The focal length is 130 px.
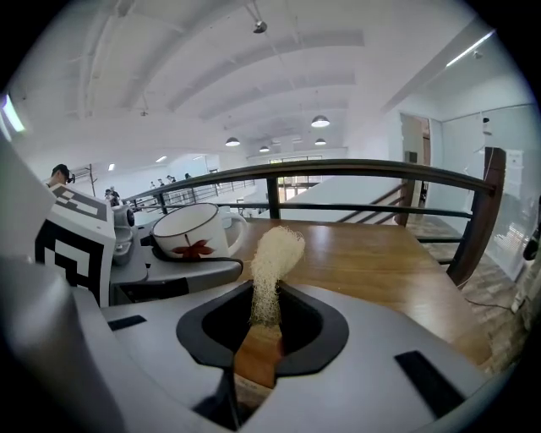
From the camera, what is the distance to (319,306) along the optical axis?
62 mm

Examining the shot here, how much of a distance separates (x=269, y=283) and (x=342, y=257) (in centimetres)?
33.7

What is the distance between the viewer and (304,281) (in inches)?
11.10

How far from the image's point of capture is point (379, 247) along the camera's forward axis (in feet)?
1.144

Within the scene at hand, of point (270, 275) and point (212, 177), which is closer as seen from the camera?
point (270, 275)

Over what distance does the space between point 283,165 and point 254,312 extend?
65.1 cm

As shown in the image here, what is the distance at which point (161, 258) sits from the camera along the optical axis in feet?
0.347

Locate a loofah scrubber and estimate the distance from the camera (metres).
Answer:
[275,254], 0.107 metres

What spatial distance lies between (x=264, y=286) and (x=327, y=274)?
265 millimetres

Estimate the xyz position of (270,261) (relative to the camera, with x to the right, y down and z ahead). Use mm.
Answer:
(3, 37, 103)

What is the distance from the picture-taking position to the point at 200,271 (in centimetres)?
10.5

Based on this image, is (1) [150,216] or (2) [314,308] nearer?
(2) [314,308]

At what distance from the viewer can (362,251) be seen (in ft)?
1.137

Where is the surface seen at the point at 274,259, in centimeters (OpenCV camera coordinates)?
(0.6, 3.5, 10.5)

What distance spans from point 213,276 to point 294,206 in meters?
0.648

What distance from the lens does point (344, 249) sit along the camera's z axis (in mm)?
376

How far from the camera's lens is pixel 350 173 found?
1.757 ft

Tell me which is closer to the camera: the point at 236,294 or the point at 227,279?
the point at 236,294
